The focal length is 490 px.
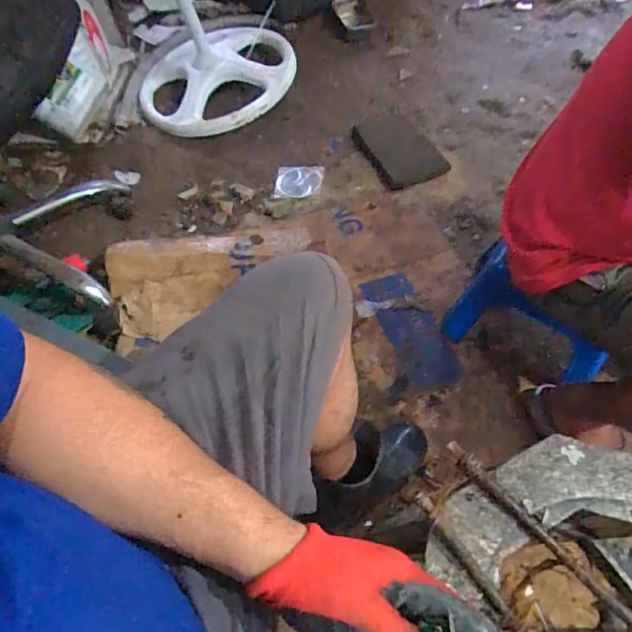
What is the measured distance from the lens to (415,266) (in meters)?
1.140

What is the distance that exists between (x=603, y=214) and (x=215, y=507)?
0.559 m

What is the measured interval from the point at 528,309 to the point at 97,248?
1.081 meters

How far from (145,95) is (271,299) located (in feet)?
3.918

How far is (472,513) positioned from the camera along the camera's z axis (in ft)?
1.631

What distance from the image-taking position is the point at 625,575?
0.737m

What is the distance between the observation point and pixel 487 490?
499mm

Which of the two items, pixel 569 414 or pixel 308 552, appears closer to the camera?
pixel 308 552

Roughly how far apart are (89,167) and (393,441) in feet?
3.588

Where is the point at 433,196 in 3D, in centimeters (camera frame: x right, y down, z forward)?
(30.0, -30.6, 124.3)

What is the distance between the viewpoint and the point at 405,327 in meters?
1.054

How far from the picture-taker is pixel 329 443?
23.95 inches

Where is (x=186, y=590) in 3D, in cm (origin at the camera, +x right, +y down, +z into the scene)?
(-9.3, 19.8, 35.0)

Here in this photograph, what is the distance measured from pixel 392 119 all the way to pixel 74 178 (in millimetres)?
906

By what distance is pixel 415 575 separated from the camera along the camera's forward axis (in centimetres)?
32.9

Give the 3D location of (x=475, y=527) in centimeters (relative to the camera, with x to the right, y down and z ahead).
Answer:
(16.0, 21.3, 48.9)

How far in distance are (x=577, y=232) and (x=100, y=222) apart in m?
1.105

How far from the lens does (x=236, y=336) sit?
1.447 feet

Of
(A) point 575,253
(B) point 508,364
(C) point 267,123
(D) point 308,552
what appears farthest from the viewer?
(C) point 267,123

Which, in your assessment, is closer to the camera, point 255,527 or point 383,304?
point 255,527

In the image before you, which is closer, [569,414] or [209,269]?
[569,414]

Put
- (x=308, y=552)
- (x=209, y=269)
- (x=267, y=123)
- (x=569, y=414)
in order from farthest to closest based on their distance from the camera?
(x=267, y=123), (x=209, y=269), (x=569, y=414), (x=308, y=552)

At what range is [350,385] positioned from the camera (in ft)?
1.877
